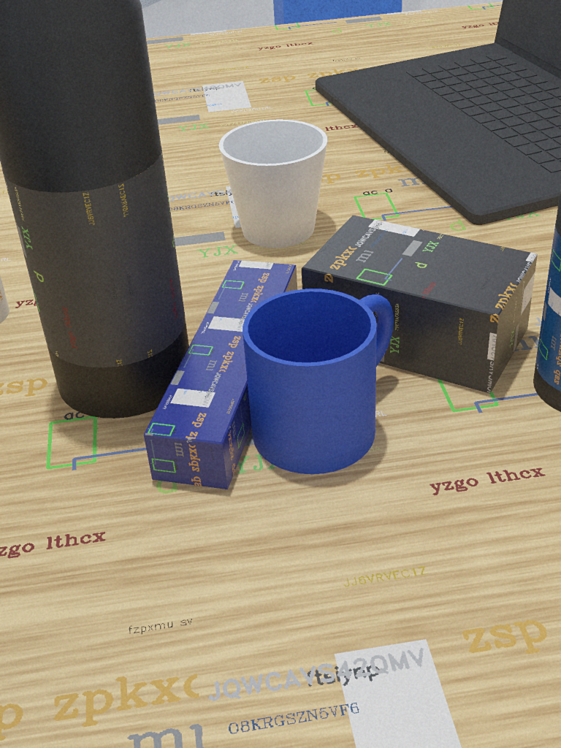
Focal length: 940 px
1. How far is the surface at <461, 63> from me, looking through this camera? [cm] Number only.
99.2
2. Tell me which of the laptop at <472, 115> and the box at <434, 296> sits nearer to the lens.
box
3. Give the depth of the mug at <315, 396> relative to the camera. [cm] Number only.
50.2
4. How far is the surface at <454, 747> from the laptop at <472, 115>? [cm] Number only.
64.0
